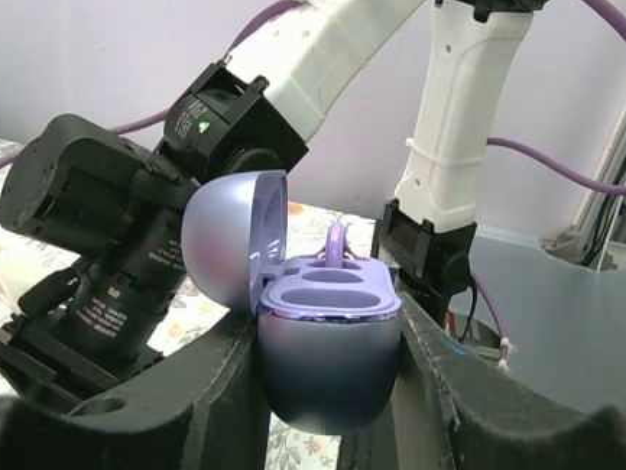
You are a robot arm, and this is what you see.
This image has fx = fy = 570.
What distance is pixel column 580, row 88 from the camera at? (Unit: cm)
The camera is 74.3 cm from pixel column 580, row 88.
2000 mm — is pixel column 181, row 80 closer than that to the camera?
yes
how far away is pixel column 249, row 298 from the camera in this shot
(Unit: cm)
Its depth is about 10.2 cm.
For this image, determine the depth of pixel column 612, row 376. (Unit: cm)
59.8 cm, roughly.
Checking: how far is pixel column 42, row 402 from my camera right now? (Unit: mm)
It's about 349 mm away.
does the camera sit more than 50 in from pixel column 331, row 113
no
